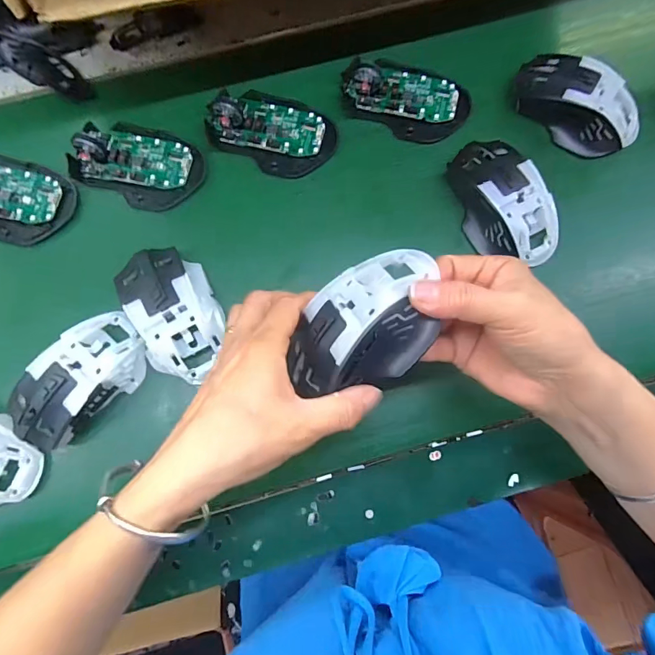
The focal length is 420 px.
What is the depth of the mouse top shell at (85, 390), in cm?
32.5
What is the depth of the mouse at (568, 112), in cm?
37.4
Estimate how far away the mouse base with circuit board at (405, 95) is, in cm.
38.2
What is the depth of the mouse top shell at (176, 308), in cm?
33.5
